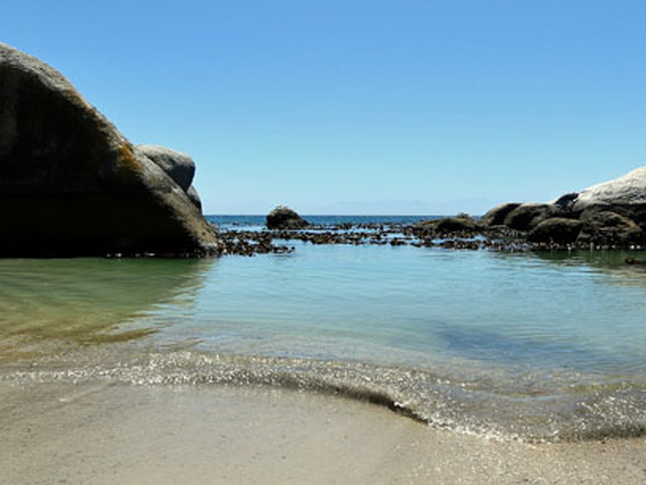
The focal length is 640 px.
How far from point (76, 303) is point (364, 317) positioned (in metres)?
4.03

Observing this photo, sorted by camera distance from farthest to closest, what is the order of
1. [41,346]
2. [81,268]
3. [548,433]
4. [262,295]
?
1. [81,268]
2. [262,295]
3. [41,346]
4. [548,433]

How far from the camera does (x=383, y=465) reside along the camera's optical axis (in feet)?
10.8

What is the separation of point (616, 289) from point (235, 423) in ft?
30.9

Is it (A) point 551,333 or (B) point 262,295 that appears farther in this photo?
(B) point 262,295

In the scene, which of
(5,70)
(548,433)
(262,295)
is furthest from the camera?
(5,70)

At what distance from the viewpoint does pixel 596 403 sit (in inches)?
170

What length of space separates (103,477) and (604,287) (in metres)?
10.5

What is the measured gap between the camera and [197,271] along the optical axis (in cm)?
1453

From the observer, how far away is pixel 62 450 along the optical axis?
3.51 m

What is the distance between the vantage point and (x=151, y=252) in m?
18.9

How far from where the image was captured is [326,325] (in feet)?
24.5

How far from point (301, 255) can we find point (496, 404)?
1629 cm

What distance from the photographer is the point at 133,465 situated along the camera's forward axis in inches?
130

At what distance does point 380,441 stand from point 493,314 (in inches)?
205

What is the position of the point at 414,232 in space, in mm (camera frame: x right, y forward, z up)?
(5432, 37481, 563)

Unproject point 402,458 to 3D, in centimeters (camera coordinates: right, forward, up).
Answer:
(43, 338, -115)

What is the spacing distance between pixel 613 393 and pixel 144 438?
10.6ft

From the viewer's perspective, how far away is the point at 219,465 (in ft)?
10.8

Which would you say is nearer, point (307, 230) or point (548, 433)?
point (548, 433)

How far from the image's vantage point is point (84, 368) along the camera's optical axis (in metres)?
5.41

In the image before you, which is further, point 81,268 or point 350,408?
point 81,268

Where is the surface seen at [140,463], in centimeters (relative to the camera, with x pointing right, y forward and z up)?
(-92, 333, -113)
